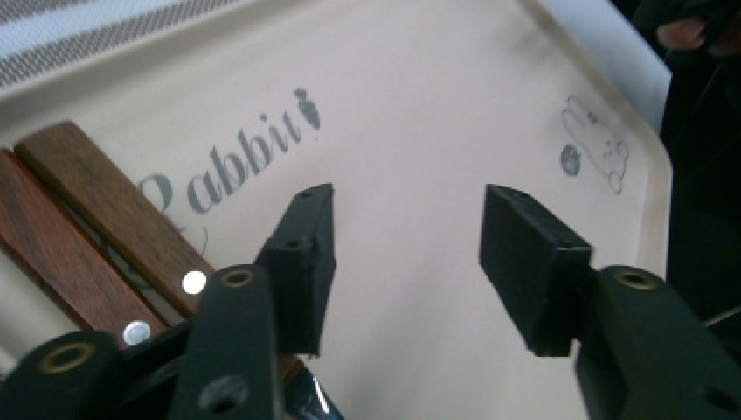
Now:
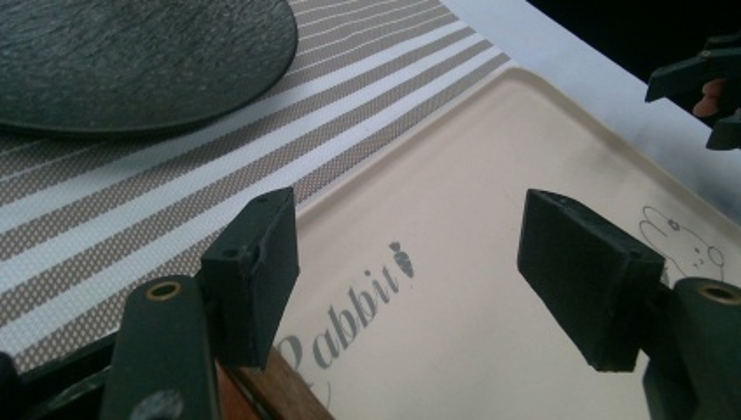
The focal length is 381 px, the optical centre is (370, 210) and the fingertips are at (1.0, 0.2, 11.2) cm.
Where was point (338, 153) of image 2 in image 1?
out of view
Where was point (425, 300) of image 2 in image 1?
[333, 156]
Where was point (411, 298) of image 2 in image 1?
[315, 150]
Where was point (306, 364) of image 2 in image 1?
[177, 207]
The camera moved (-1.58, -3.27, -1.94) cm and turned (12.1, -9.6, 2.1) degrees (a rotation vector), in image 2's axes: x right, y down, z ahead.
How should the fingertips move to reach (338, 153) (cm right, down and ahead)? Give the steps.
Same point in image 1: out of view, so can't triangulate
Estimated depth: about 22.5 cm
Right of the camera = (x - centre x) * depth / focal length = (338 - 370) * 22.5 / 381 = -1.9 cm
Down from the camera = (y - centre y) * depth / focal length = (153 - 210) * 22.5 / 381 = -3.4 cm
From the fingertips = (right, down, depth) - fingertips = (-1.9, -3.4, 22.5) - (1.0, 0.2, 11.2) = (-2.9, -3.6, 11.3) cm
Is that point where the fingertips would close? no
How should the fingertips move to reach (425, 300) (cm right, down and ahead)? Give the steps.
Same point in image 1: (333, 156)
Lens distortion: small
With the camera's turn undone = (333, 156) rotated by (-12.1, 9.6, -2.1) degrees = (397, 237)
Shift in y = 237 - 300 = -63 px
Pixels from centre = 237 - 210 = 27 px
Depth = (focal length * move down - pixels from centre * move ahead) / shift = (381 * (-3.27) - 27 * (-1.94)) / (-63) = (-1245.87 - (-52.38)) / (-63) = -1193.49 / (-63) = 18.9 cm
Right of the camera = (x - centre x) * depth / focal length = (425 - 370) * 18.9 / 381 = 2.7 cm
Down from the camera = (y - centre y) * depth / focal length = (300 - 210) * 18.9 / 381 = 4.5 cm
From the fingertips = (right, down, depth) - fingertips = (2.7, 4.5, 18.9) - (1.0, 0.2, 11.2) = (1.7, 4.3, 7.7) cm
Is that point where the fingertips would close? no
